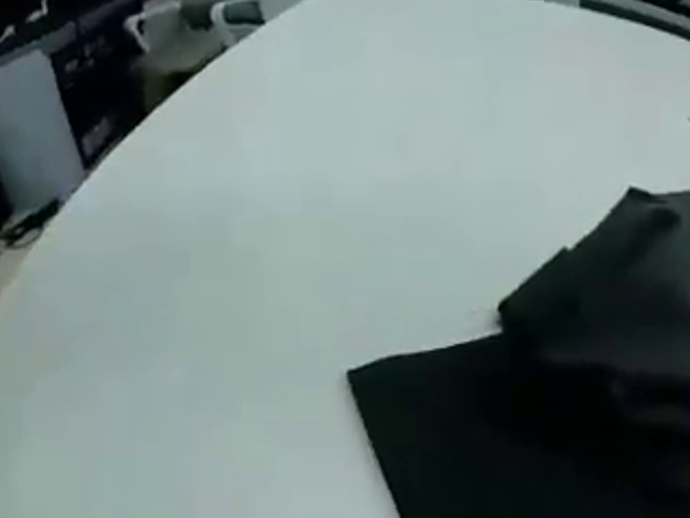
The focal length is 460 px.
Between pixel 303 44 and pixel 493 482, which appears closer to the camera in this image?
pixel 493 482

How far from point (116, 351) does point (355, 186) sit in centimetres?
14.4

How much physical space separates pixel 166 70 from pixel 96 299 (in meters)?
1.638

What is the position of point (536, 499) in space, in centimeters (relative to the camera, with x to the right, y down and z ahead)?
(5.5, 7.0, 11.4)

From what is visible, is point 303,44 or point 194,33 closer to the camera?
point 303,44

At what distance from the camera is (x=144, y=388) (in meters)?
0.163

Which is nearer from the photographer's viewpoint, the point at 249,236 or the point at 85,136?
the point at 249,236

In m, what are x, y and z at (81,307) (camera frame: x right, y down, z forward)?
(-0.131, 0.016, 0.200)

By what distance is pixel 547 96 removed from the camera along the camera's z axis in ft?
1.136

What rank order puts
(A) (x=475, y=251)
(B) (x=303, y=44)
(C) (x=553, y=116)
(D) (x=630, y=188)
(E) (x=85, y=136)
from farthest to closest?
(E) (x=85, y=136) → (B) (x=303, y=44) → (C) (x=553, y=116) → (D) (x=630, y=188) → (A) (x=475, y=251)

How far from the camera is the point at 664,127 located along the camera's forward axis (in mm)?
320

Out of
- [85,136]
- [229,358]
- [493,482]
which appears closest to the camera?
[493,482]

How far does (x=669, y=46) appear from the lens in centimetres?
61.6

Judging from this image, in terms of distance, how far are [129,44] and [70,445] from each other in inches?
80.55

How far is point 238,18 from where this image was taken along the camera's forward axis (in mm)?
1762

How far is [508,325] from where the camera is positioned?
0.533ft

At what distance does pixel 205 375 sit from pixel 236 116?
0.230m

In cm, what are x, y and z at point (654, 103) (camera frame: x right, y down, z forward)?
(28.4, -16.9, 36.1)

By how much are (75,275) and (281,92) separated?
8.59 inches

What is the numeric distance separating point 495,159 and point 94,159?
2018 millimetres

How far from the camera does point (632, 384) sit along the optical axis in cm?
13.0

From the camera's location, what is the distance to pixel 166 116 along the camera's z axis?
0.359 meters

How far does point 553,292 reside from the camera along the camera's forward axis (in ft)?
0.553
